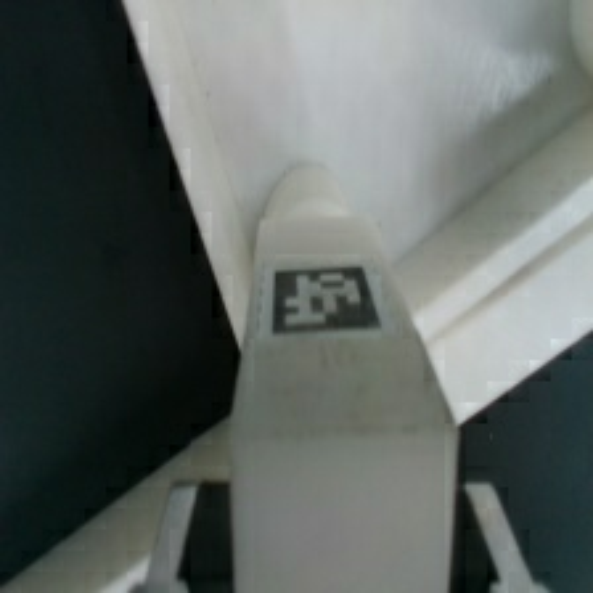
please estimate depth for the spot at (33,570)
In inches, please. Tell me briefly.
Roughly 6.6 inches from the viewpoint.
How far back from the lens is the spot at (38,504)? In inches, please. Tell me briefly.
Close to 6.6 inches.
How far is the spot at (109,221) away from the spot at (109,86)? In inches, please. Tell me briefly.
Close to 1.0 inches.
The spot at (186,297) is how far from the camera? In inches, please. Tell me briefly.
6.0 inches or so.
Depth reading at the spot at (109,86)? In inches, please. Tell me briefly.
Maybe 5.3 inches.
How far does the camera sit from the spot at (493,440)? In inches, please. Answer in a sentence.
The spot at (493,440) sits about 7.2 inches away.
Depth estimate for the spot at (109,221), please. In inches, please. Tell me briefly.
5.7 inches from the camera.
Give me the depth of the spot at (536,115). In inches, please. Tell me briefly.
Approximately 5.9 inches.
